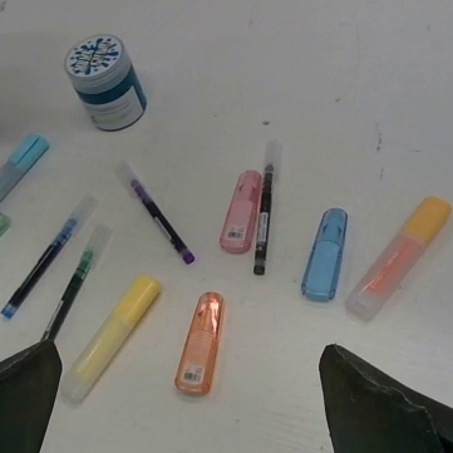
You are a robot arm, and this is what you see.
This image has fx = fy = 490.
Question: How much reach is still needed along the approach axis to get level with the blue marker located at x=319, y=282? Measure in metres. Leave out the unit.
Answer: 0.175

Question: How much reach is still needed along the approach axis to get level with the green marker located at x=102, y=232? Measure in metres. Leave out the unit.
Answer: 0.265

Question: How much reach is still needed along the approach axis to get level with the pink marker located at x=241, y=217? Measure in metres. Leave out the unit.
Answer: 0.246

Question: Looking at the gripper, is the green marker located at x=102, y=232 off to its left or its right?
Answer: left

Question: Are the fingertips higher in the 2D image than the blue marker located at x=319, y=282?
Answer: no

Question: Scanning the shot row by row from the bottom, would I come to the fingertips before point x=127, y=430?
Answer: no

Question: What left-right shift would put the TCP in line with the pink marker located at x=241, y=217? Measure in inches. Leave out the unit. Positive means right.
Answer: 1.3

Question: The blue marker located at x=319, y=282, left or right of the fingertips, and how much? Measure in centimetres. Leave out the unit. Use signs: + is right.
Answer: 9.1

